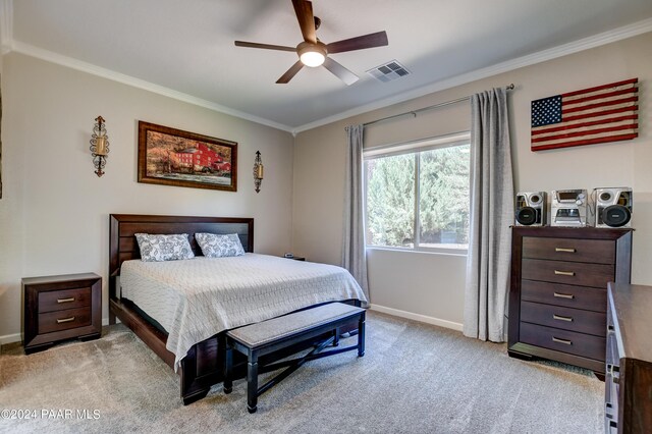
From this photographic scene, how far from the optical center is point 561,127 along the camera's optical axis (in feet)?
9.52

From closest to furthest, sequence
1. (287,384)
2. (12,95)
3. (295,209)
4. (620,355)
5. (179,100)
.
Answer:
(620,355)
(287,384)
(12,95)
(179,100)
(295,209)

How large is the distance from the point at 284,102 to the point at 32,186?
9.76 feet

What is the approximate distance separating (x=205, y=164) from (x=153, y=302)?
2.34 meters

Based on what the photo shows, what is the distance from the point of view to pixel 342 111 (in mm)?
4711

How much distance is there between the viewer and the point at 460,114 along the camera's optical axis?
3.56 meters

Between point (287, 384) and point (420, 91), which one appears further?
point (420, 91)

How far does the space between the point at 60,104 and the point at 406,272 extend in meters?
4.36

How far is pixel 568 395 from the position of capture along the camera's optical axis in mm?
2209

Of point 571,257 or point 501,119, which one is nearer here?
point 571,257

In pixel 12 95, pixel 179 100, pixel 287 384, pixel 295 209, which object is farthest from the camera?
pixel 295 209

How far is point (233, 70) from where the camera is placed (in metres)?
3.46

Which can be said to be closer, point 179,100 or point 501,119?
point 501,119

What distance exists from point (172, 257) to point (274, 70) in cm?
242

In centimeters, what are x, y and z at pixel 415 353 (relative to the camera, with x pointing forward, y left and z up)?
(292, -84, -128)

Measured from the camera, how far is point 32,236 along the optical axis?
3.11 metres

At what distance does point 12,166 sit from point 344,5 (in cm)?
343

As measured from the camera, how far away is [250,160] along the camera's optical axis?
4949 millimetres

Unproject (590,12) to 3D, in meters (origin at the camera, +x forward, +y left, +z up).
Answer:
(2.43, -2.07, 1.60)

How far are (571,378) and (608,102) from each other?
7.62 ft

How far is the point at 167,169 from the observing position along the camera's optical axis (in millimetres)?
4051

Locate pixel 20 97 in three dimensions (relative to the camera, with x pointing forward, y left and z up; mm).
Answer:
(3061, 3007, 1180)

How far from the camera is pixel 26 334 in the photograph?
8.92 feet
